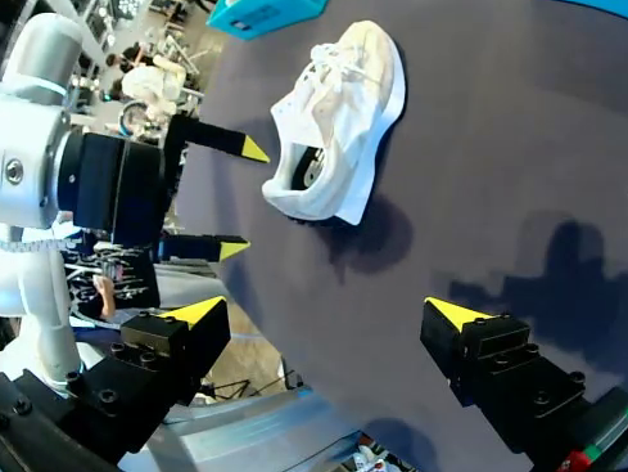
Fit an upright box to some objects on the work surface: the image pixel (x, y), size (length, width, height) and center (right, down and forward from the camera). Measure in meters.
white sneaker: [331, 126], [0.263, 0.108, 0.111], [0.034, -0.151, 0.300] m

